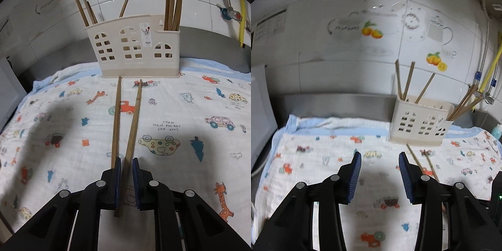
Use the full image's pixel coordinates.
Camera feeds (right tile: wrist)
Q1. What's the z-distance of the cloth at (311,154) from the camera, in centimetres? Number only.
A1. 28.6

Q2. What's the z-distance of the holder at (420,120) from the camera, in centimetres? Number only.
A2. 31.6

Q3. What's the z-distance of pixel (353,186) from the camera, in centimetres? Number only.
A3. 8.1

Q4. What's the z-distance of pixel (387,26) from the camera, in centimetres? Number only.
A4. 26.9

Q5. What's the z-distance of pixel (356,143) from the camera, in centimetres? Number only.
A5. 35.0

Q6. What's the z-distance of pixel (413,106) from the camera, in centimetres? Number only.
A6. 29.1

